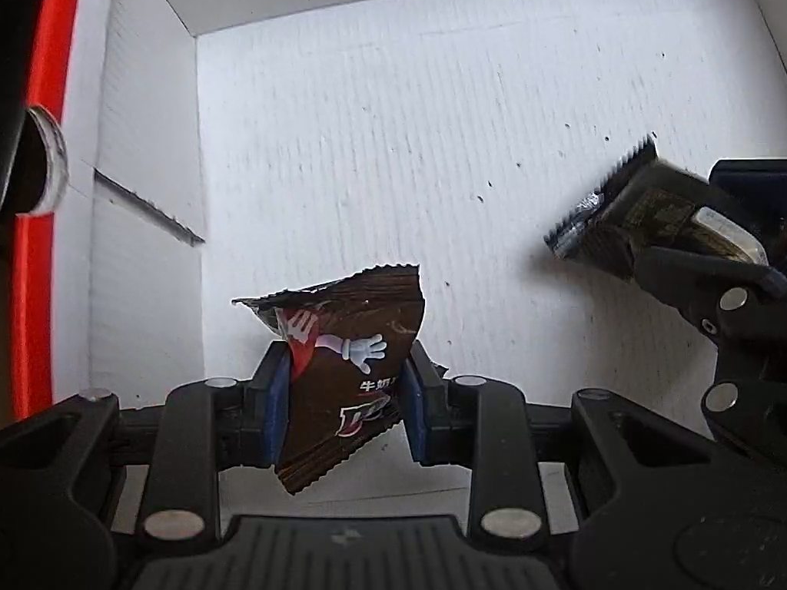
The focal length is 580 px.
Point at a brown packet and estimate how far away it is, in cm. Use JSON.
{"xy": [351, 332], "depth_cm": 13.7}
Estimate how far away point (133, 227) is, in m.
0.170
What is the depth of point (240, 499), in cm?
18.9
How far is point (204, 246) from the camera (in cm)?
22.4
